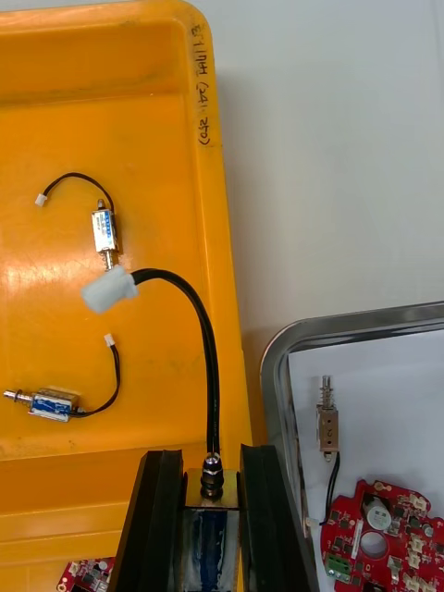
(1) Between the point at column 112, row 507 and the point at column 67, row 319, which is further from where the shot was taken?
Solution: point at column 67, row 319
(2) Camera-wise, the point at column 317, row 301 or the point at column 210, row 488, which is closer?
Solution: point at column 210, row 488
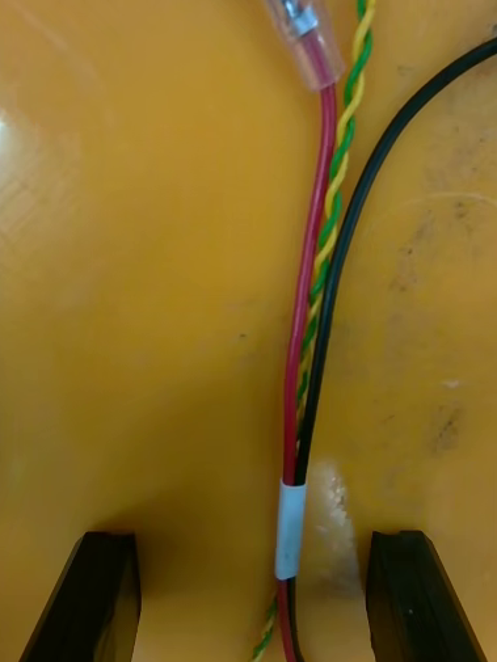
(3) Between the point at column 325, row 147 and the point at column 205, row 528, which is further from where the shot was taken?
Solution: point at column 205, row 528
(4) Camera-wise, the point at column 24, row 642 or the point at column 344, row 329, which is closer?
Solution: point at column 344, row 329
